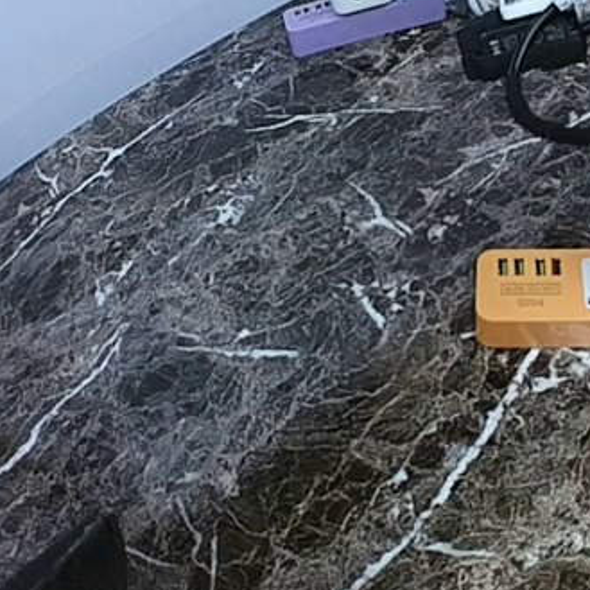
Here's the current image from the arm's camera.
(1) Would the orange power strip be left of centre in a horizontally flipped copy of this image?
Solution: Yes.
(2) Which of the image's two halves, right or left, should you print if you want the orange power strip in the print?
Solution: Right.
